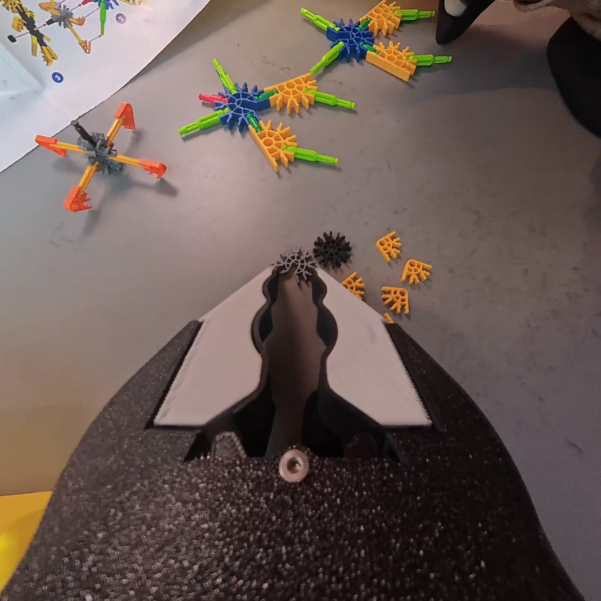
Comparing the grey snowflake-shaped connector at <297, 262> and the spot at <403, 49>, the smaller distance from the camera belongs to the grey snowflake-shaped connector at <297, 262>.
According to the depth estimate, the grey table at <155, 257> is 15.5 cm from the camera.
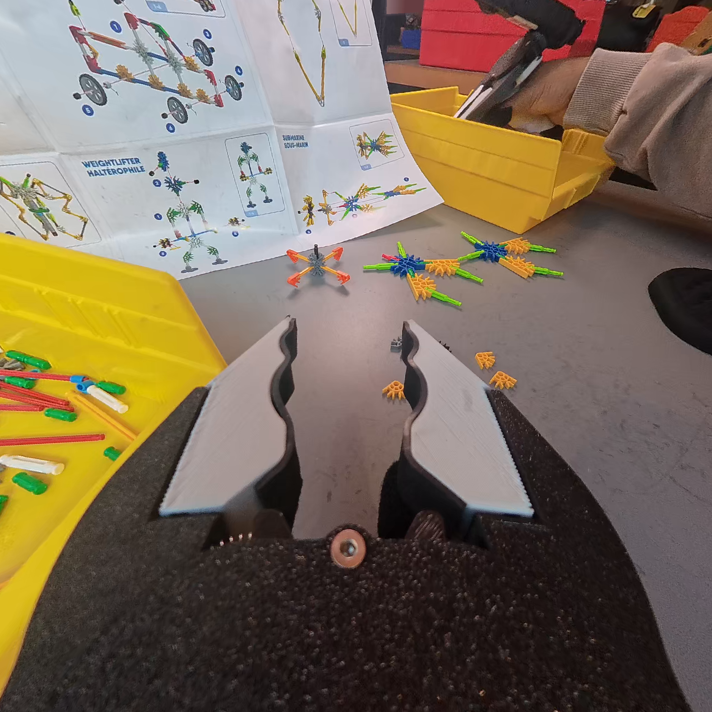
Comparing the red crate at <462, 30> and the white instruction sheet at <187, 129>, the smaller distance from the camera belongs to the white instruction sheet.
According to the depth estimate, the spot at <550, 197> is 33.9 cm from the camera.
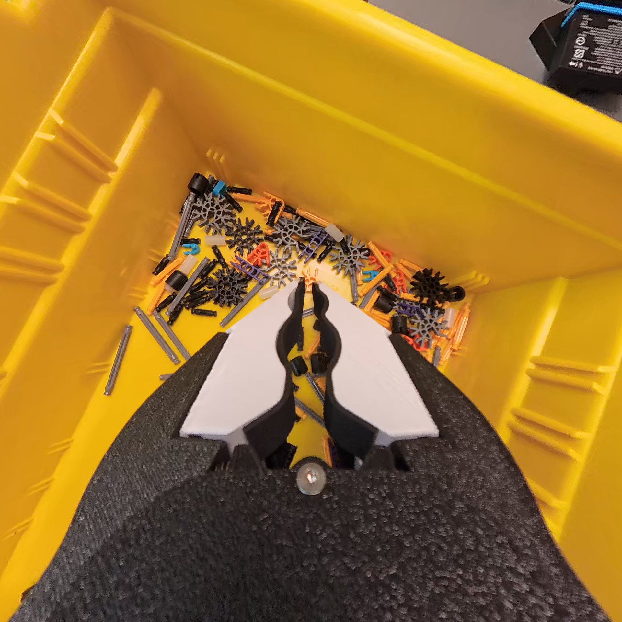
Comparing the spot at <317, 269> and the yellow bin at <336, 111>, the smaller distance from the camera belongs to the yellow bin at <336, 111>.
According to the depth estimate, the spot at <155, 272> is 15.4 cm from the camera.
